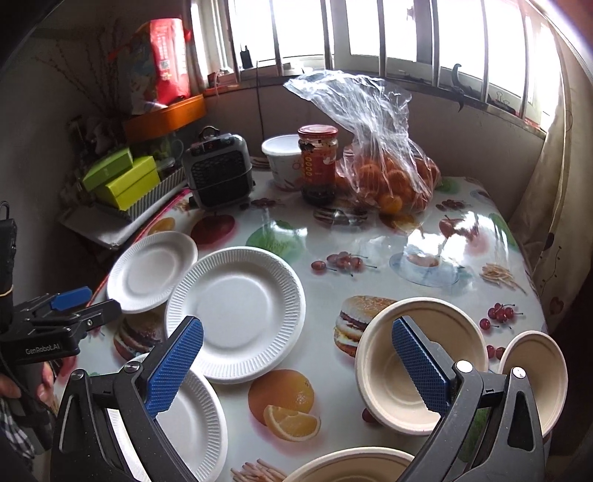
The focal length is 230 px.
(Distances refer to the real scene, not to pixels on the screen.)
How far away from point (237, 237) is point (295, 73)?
1.603 ft

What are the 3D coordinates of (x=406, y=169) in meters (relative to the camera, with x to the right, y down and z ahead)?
(0.189, -0.141, 0.340)

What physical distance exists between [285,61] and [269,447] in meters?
0.78

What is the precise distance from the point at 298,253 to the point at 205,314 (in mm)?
153

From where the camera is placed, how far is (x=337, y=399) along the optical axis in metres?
0.18

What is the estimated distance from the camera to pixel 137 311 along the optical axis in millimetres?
246

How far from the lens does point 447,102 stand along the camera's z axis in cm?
37.9

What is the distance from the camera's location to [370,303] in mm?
257

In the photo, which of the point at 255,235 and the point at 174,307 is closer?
the point at 174,307

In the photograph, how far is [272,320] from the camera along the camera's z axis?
25.1 cm

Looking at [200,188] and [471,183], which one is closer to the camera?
[200,188]

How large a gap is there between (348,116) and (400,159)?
0.396 ft

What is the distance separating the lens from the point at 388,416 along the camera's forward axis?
0.425 feet

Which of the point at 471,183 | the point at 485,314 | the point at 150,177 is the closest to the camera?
the point at 485,314

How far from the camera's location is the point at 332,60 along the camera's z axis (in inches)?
17.41

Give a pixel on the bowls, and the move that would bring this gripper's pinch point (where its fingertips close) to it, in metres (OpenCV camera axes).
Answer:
[391,377], offset (0.094, 0.088, 0.059)

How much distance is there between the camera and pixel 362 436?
0.15 meters

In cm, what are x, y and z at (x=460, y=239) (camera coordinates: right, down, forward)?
(27.9, -2.2, 31.3)
